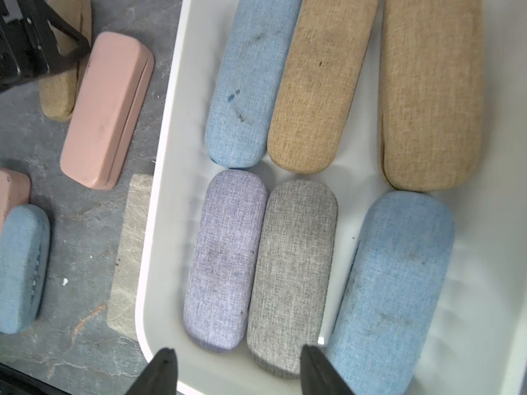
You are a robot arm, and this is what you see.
**To grab the blue case @ (406,239), should the gripper move toward the left or right side of the image?**
Right.

**If you swept your gaze across the photo from one side edge to the other, which edge, right or left, should you start from to reach the blue case @ (406,239) as early as possible?**
Right.

